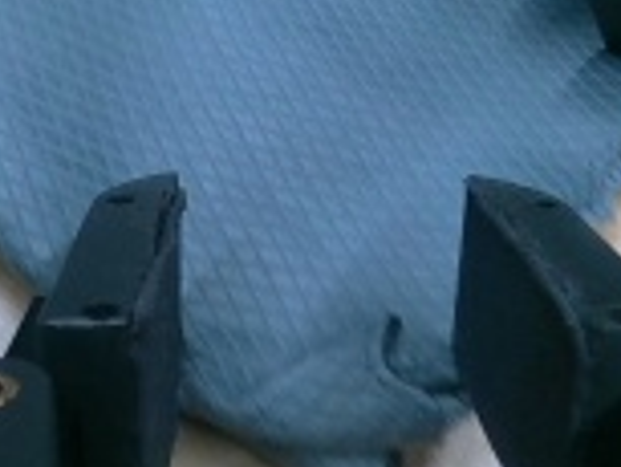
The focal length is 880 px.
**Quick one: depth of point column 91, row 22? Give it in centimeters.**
12.5 cm.

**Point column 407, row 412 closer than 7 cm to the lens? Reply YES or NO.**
NO.

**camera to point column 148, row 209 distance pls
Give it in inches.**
3.3 in.

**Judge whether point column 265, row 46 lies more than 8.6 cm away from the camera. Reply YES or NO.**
YES.

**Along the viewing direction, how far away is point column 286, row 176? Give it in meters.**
0.123 m.

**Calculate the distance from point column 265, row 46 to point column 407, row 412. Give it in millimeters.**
61 mm.

